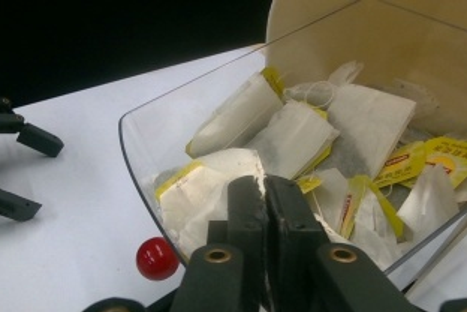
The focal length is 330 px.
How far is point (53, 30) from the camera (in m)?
0.448
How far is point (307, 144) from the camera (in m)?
0.160
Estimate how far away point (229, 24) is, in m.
0.578
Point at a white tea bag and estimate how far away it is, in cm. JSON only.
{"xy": [297, 135], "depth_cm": 16.5}
